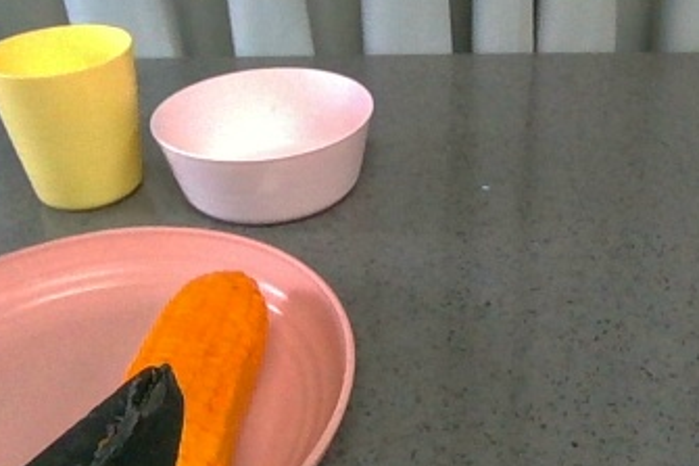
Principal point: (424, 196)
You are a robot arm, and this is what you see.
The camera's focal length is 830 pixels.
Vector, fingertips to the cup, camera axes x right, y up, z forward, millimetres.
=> (-186, 79, 303)
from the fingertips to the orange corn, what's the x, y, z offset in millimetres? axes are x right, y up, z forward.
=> (-87, -28, 203)
